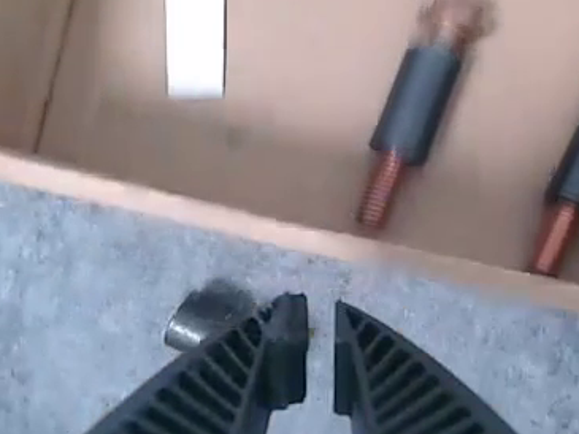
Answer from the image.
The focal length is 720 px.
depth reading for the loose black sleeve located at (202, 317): 20.3cm.
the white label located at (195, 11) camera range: 22.4cm.
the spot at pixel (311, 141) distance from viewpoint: 21.9cm.
